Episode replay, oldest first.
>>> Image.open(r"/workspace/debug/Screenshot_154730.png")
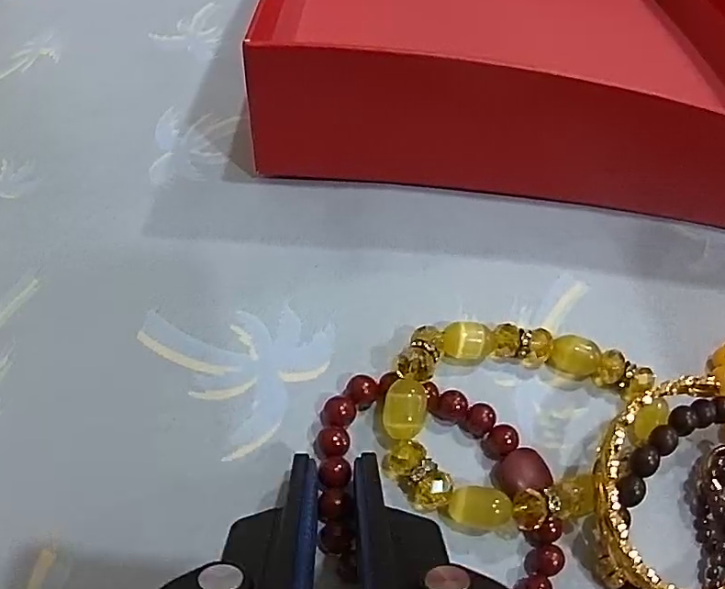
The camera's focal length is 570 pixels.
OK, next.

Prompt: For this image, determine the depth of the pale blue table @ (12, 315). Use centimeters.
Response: 14.3

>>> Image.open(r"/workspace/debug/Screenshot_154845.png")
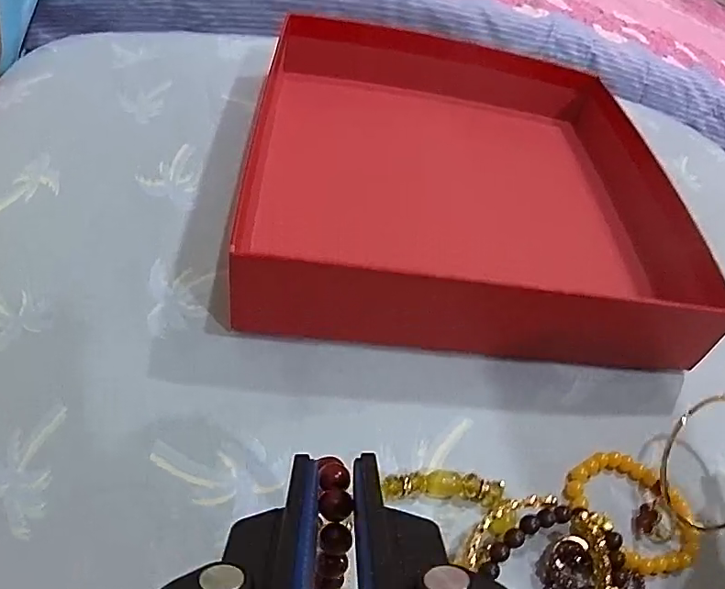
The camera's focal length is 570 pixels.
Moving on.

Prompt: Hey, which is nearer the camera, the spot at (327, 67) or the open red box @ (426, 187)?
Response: open red box @ (426, 187)

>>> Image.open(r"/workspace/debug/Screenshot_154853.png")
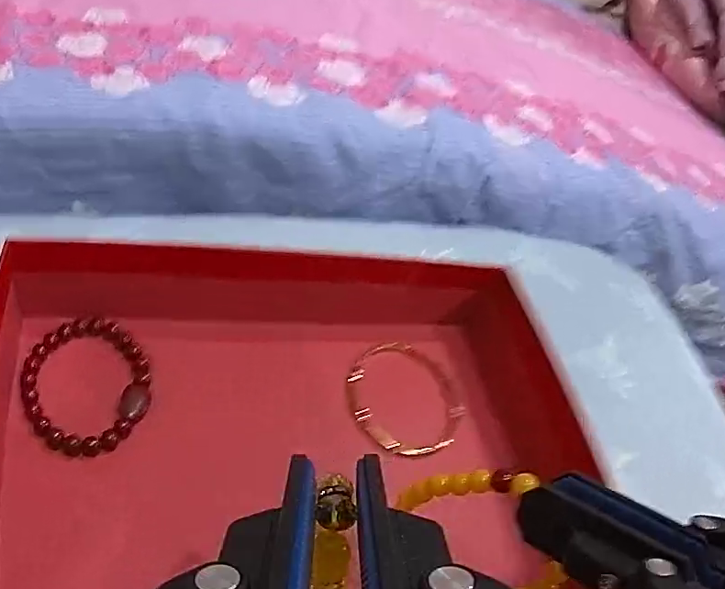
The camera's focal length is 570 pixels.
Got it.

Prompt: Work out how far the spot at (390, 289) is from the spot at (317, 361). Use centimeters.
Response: 5.0

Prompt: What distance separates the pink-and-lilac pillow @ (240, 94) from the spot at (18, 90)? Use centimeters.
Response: 14.5

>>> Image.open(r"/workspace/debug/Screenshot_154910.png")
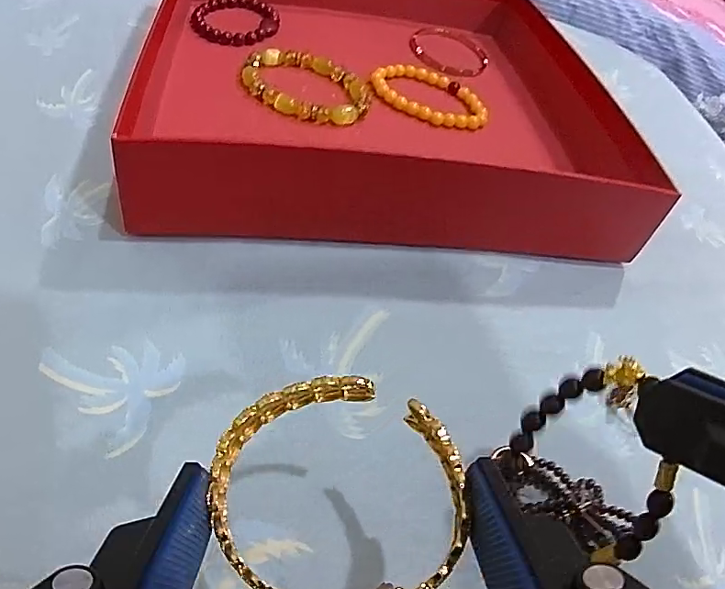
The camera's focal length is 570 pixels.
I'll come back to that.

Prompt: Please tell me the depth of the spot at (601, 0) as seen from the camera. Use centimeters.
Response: 50.3

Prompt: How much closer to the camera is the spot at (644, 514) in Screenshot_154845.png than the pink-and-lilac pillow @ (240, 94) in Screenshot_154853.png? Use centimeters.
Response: 13.6

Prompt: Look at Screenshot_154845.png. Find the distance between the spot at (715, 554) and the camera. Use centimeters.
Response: 20.6

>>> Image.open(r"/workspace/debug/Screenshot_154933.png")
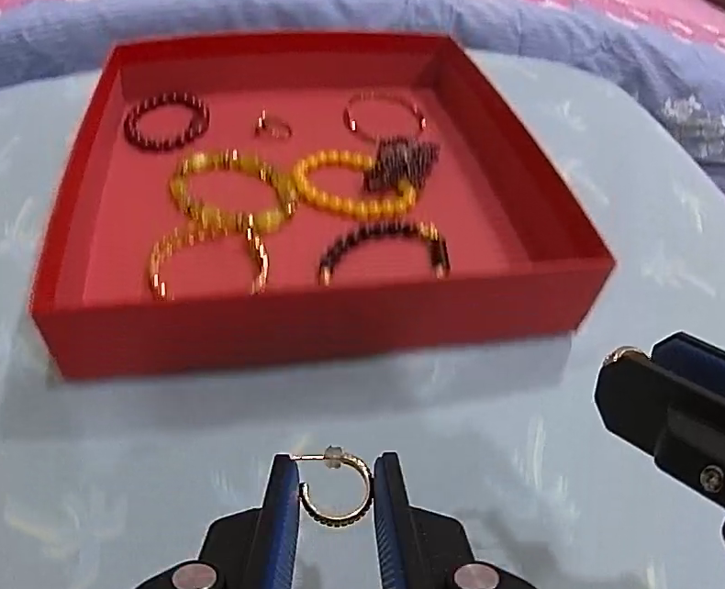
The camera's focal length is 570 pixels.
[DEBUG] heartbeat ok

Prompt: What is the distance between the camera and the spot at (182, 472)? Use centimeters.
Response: 20.2

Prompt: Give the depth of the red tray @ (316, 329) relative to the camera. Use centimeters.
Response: 22.1

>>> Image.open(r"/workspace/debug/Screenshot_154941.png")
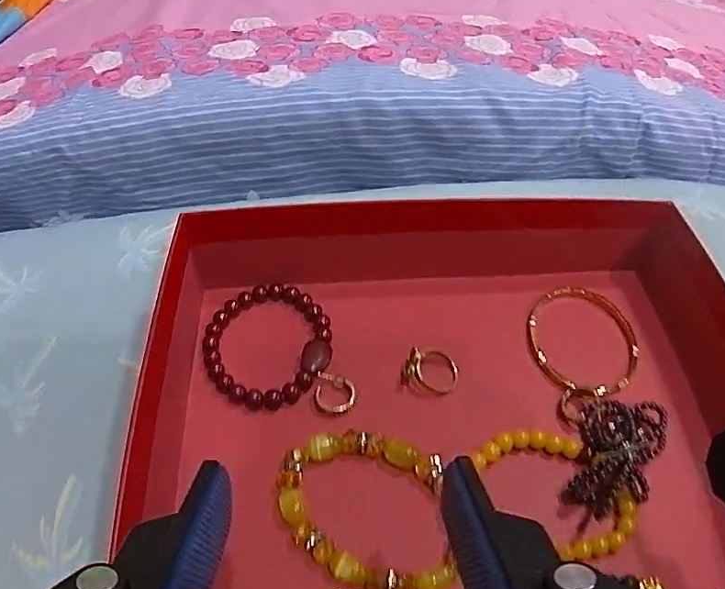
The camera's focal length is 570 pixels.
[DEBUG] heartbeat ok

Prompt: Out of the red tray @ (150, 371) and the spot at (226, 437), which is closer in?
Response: red tray @ (150, 371)

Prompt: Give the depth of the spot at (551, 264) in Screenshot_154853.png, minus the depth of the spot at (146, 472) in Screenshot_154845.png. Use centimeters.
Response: 20.0

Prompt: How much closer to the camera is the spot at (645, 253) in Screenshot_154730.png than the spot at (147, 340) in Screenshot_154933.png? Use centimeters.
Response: 3.1

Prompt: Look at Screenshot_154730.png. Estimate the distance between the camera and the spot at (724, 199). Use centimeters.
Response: 17.2

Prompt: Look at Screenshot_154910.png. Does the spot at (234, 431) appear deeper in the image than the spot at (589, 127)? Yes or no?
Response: No

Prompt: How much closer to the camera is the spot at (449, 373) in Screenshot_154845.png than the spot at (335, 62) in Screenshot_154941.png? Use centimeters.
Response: 13.3

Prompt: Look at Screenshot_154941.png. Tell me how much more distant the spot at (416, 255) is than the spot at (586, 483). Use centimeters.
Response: 7.1

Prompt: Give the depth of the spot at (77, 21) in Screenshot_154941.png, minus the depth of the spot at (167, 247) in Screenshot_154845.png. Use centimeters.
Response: 20.2

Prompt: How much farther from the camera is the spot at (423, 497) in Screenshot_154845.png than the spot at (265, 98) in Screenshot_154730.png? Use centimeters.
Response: 5.6

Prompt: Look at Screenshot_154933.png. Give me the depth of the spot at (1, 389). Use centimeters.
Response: 21.2

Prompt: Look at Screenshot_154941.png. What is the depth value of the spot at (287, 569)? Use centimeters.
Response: 18.3

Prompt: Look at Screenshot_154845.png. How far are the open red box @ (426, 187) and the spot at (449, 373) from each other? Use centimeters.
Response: 12.7

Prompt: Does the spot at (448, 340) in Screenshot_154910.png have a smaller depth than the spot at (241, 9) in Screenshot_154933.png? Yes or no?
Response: Yes

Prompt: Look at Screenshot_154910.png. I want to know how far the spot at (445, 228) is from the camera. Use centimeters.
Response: 23.2

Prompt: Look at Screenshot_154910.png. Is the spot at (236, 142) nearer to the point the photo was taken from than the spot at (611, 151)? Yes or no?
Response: Yes

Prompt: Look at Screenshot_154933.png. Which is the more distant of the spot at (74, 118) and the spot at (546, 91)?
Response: spot at (546, 91)

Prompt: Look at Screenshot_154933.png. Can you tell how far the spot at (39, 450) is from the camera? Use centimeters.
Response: 19.7

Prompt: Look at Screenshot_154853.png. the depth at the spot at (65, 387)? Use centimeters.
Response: 21.3

